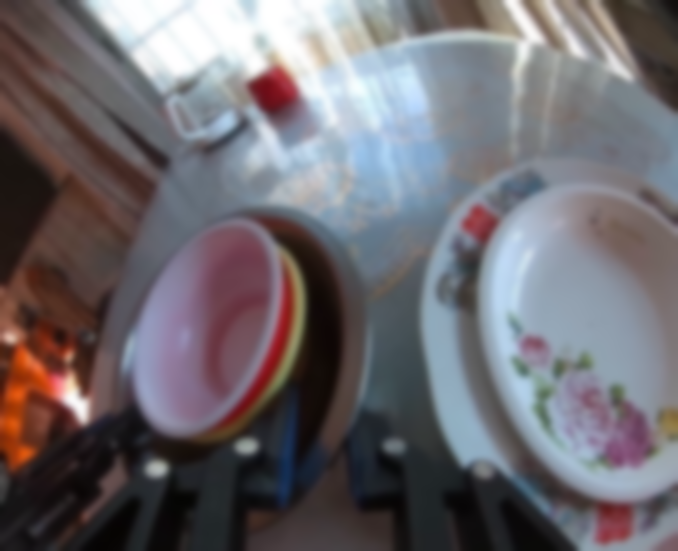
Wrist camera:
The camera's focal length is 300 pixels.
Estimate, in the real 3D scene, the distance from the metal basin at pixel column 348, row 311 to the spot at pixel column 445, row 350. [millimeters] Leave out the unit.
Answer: 39
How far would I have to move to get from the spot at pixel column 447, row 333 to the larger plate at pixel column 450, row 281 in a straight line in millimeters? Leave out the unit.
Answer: 25
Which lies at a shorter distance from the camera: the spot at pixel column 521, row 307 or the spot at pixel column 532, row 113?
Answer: spot at pixel column 521, row 307
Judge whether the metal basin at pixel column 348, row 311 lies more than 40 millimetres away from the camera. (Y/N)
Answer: Y.
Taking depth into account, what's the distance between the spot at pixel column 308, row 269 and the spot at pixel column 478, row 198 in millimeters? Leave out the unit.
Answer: 96
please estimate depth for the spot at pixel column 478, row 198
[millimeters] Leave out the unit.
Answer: 139
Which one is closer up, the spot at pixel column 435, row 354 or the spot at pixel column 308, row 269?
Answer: spot at pixel column 435, row 354
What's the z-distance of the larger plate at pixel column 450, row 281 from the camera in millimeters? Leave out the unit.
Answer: 121
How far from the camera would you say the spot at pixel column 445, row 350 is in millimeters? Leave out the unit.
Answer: 103
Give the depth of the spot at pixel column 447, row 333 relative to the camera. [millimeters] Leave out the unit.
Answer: 107
